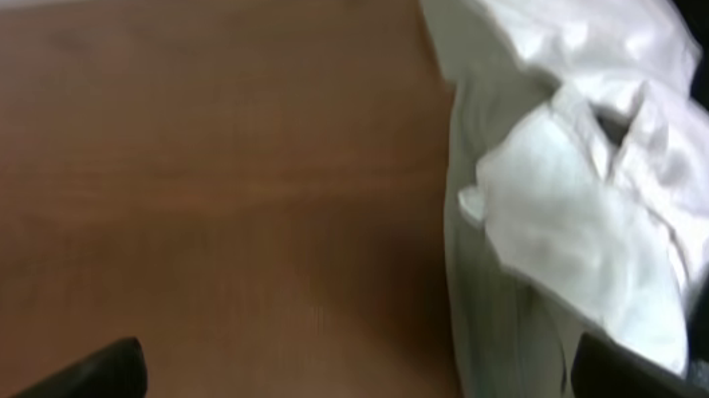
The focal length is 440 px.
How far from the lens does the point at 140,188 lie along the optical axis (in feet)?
1.227

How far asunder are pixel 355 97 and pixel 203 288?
0.215m

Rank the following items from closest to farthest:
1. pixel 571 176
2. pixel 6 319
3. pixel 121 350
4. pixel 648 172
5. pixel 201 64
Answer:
pixel 121 350 < pixel 648 172 < pixel 571 176 < pixel 6 319 < pixel 201 64

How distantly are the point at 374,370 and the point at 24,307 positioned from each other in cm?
26.9

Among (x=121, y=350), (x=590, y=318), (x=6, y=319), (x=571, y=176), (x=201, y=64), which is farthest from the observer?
(x=201, y=64)

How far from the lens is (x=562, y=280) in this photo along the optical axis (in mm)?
257

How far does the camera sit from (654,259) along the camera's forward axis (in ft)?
0.845

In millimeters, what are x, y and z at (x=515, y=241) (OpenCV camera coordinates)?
(104, 28, 280)

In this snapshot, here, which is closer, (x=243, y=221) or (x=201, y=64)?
(x=243, y=221)

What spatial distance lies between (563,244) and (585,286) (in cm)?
2.8

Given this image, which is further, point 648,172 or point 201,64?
point 201,64

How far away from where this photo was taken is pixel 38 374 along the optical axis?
297mm

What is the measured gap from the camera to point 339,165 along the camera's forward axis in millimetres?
368

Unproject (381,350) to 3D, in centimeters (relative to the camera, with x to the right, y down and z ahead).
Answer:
(1.8, 10.1, 28.6)

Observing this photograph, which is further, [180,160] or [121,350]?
[180,160]

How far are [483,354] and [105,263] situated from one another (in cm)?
28.9

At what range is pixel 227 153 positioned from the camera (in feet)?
1.267

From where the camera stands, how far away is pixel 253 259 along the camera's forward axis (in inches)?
12.98

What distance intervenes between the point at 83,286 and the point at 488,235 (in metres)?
0.304

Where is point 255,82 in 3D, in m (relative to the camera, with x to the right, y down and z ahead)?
(-0.097, -0.114, 0.429)

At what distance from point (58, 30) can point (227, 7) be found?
0.201 meters

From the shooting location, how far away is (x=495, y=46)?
1.318 feet

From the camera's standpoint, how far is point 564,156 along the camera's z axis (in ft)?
0.984
